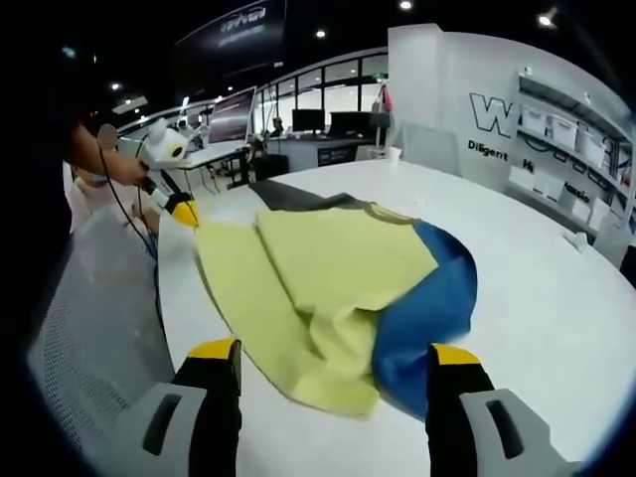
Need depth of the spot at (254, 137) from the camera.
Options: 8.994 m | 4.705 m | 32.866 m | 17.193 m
4.705 m
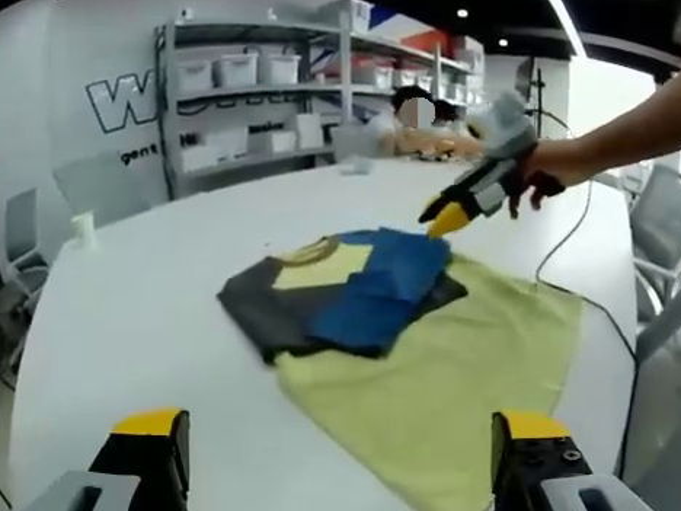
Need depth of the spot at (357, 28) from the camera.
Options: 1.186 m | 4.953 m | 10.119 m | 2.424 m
2.424 m
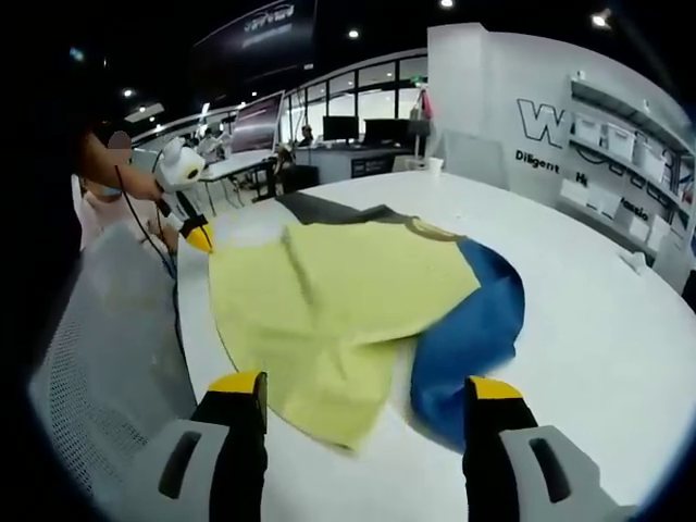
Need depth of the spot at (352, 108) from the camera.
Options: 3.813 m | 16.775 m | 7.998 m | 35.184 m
3.813 m
